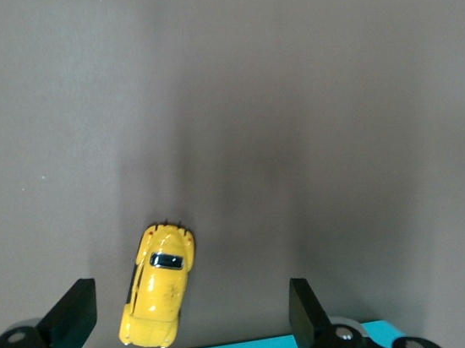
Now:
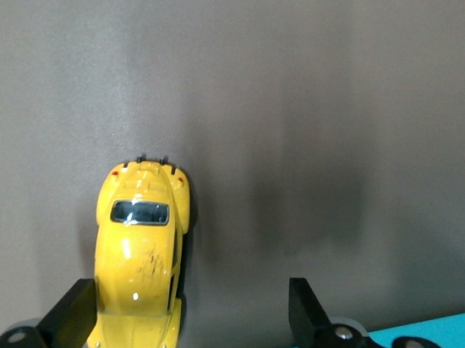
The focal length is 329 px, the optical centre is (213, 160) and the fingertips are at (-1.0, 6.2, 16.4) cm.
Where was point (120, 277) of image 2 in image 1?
[151, 298]
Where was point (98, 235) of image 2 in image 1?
[137, 271]
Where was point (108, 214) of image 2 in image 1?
[147, 260]
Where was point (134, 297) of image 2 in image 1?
[157, 310]
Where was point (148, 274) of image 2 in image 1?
[169, 298]
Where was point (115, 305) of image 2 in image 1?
[144, 314]
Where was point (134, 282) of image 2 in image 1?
[160, 302]
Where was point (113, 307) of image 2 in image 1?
[143, 315]
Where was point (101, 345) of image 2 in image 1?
[129, 337]
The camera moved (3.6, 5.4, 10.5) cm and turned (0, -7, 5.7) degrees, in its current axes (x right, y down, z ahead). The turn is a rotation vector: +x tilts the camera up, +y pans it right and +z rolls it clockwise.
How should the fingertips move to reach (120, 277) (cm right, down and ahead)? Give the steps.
Same point in image 1: (151, 298)
Lens distortion: small
Without the rotation = (151, 298) rotated by (0, 7, -5.7) degrees = (206, 300)
Parallax in x = 206 - 120 = 86 px
Pixels from centre = 206 - 213 = -7 px
Depth = (focal length * move right - pixels from centre * move ahead) / parallax = (329 * 3.6 - (-7) * 10.5) / 86 = (1184.4 - (-73.5)) / 86 = 1257.9 / 86 = 14.6 cm
Right of the camera = (x - centre x) * depth / focal length = (120 - 213) * 14.6 / 329 = -4.1 cm
Down from the camera = (y - centre y) * depth / focal length = (277 - 160) * 14.6 / 329 = 5.2 cm
From the fingertips = (right, down, depth) - fingertips = (-4.1, 5.2, 14.6) - (-1.0, 6.2, 16.4) = (-3.1, -1.0, -1.8) cm
Between the fingers? maybe
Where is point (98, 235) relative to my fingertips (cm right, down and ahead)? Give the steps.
Same point in image 1: (137, 271)
Lens distortion: small
Without the rotation = (137, 271) rotated by (0, 7, -5.7) degrees = (189, 274)
Parallax in x = 189 - 98 = 91 px
Pixels from centre = 189 - 213 = -24 px
Depth = (focal length * move right - pixels from centre * move ahead) / parallax = (329 * 3.6 - (-24) * 10.5) / 91 = (1184.4 - (-252)) / 91 = 1436.4 / 91 = 15.8 cm
Right of the camera = (x - centre x) * depth / focal length = (98 - 213) * 15.8 / 329 = -5.5 cm
Down from the camera = (y - centre y) * depth / focal length = (235 - 160) * 15.8 / 329 = 3.6 cm
From the fingertips = (right, down, depth) - fingertips = (-5.5, 3.6, 15.8) - (-1.0, 6.2, 16.4) = (-4.5, -2.6, -0.6) cm
Between the fingers? no
